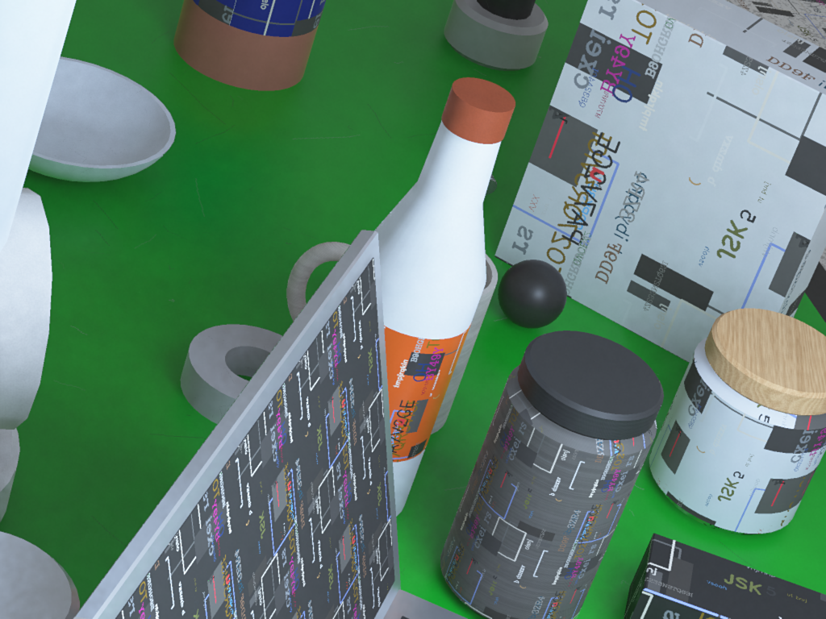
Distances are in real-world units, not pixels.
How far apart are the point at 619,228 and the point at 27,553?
0.55 m

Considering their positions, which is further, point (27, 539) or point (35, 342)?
point (27, 539)

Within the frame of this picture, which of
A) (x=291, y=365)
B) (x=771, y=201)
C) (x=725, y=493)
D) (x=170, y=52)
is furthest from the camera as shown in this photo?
(x=170, y=52)

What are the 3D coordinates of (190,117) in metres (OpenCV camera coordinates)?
(-0.137, -0.119, 1.436)

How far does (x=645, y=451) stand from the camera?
1.07 meters

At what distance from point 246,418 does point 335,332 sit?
0.10 meters

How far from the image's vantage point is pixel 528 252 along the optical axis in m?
1.39

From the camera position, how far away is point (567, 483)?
3.476 feet

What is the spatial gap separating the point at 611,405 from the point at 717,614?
13.0 centimetres

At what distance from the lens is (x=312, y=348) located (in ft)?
3.09

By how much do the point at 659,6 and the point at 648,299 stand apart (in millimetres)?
176

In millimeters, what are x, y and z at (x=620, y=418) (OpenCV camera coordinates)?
(94, 49, 1046)

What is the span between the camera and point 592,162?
4.412ft

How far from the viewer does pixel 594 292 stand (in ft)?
4.52

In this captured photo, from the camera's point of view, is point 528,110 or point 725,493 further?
point 528,110

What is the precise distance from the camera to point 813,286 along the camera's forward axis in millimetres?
2750

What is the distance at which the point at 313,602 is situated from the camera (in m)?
0.97
